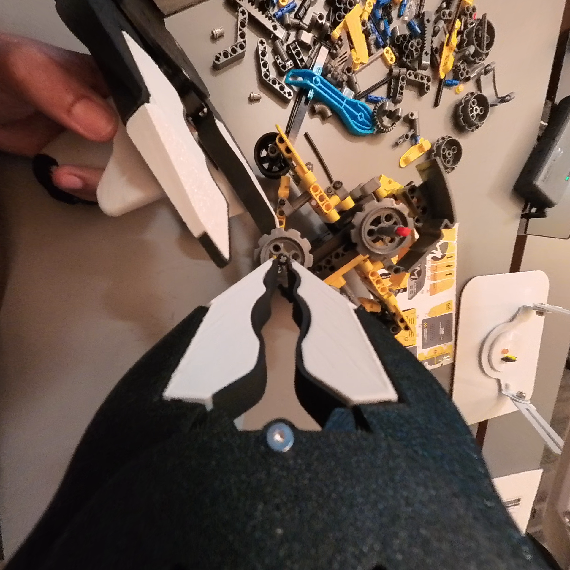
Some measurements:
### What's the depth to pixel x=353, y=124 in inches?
9.2

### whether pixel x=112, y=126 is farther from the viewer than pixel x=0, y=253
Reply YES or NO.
NO

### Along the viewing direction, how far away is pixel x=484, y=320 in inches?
13.2

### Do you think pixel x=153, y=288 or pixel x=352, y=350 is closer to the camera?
pixel x=352, y=350

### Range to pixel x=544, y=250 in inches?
13.8

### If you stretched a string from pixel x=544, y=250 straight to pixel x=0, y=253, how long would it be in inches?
24.6

